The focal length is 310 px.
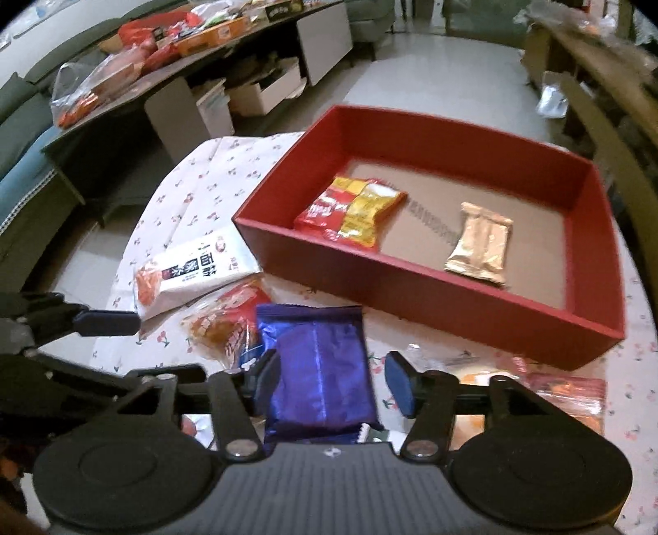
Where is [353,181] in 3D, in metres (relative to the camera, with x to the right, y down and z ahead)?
(0.021, -0.099, 0.282)

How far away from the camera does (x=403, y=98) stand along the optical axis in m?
1.012

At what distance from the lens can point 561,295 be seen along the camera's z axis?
21.3 centimetres

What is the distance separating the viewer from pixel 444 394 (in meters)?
0.081

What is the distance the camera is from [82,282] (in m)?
0.760

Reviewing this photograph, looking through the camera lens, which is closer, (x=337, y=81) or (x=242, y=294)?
(x=242, y=294)

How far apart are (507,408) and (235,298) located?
21.5 cm

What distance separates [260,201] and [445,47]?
2063 mm

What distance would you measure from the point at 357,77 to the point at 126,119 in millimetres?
1126

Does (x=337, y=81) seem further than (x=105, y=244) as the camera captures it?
Yes

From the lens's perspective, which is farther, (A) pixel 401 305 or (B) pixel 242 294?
(B) pixel 242 294

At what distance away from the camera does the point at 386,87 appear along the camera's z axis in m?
1.092

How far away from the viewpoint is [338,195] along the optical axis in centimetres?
26.8

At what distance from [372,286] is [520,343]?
0.371 feet

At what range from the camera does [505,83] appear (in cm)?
105.2

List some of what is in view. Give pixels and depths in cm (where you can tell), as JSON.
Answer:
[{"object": "gold packet", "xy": [481, 243], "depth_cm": 23.9}, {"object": "orange-red packet", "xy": [230, 320], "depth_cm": 22.2}, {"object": "purple packet", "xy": [321, 370]}, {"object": "red-yellow packet", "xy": [353, 212], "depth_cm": 25.9}, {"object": "white packet", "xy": [189, 274], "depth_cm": 26.6}, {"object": "red box", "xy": [485, 317], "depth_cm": 17.7}]

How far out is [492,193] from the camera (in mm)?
281

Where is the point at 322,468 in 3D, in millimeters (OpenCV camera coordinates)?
(-2, 34, 51)
